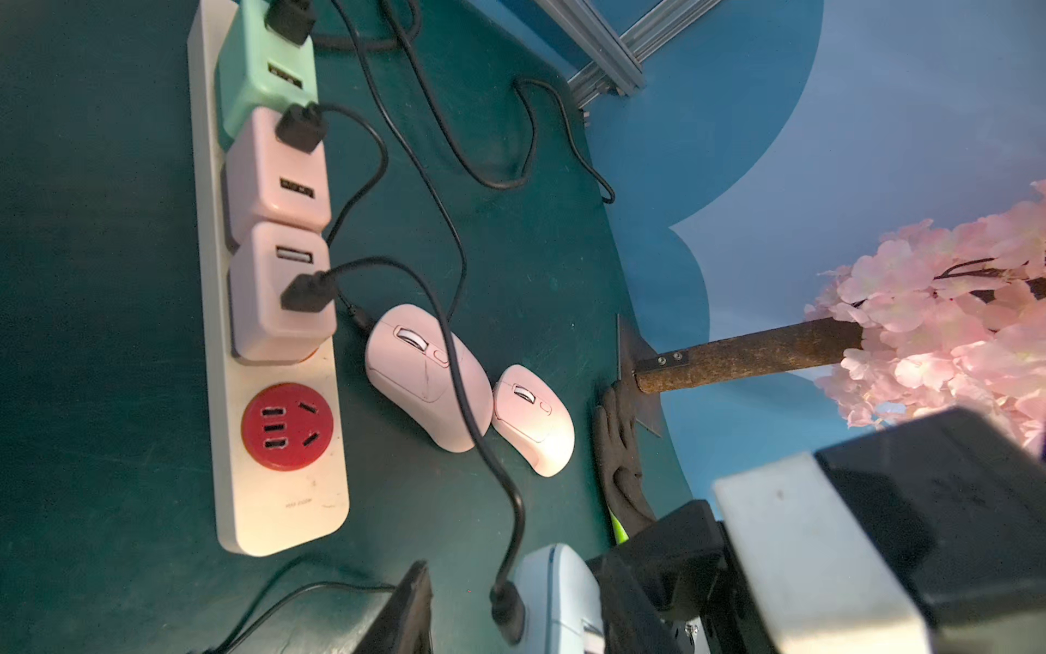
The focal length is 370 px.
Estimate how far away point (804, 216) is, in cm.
49.8
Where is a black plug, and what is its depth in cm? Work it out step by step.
Location: (303, 126)
Edges: (292, 146), (314, 103)
Span in the image = sqrt((314 - 292)**2 + (146 - 103)**2) = 48 px
True span ~ 1.7 cm
Depth = focal length * true span / span in the image = 370 * 1.7 / 48 = 13.1 cm
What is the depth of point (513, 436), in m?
0.291
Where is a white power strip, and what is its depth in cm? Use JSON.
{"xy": [278, 509], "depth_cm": 15.6}
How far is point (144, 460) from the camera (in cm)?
14.6
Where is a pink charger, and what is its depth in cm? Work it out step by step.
Location: (274, 175)
Edges: (267, 108), (280, 223)
Span in the image = sqrt((280 - 267)**2 + (223 - 108)**2) = 116 px
True span ~ 4.0 cm
Depth = focal length * true span / span in the image = 370 * 4.0 / 116 = 12.8 cm
